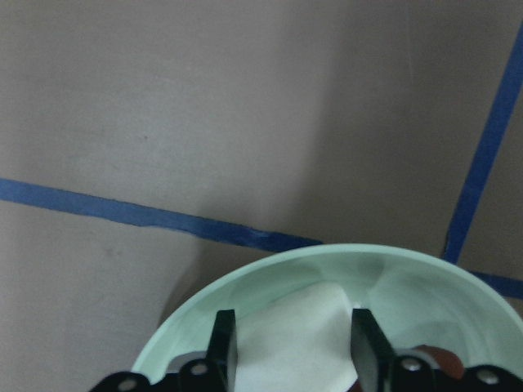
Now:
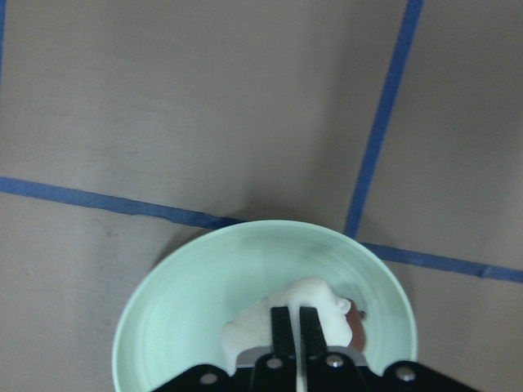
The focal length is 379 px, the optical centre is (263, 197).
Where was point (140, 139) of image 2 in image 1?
[152, 117]
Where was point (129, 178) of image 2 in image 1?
[137, 174]
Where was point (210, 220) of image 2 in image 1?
[252, 236]
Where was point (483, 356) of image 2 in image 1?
out of view
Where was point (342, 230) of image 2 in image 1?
[441, 253]
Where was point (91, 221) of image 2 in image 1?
[85, 235]
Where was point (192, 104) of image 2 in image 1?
[230, 64]
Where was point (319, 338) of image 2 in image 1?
on the gripper
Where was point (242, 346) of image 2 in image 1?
out of view
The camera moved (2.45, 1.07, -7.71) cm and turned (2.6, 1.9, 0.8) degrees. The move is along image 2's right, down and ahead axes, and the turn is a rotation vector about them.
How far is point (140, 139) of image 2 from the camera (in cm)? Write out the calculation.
Match in image 1: (152, 117)
Lens distortion: small
Without the rotation = (152, 117) rotated by (-2.6, -1.9, -0.8) degrees = (138, 136)
Parallax in y = 136 - 139 = -3 px, too small to triangulate
Depth ≈ 23.8 cm
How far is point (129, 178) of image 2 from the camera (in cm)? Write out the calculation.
Match in image 1: (137, 174)
Lens distortion: small
Without the rotation = (137, 174) rotated by (-2.6, -1.9, -0.8) degrees = (123, 193)
Parallax in y = 193 - 178 = 15 px
Pixels from centre = 193 - 197 = -4 px
Depth = (focal length * move down - pixels from centre * move ahead) / parallax = (379 * 1.07 - (-4) * (-7.71)) / 15 = (405.53 - 30.84) / 15 = 374.69 / 15 = 25.0 cm
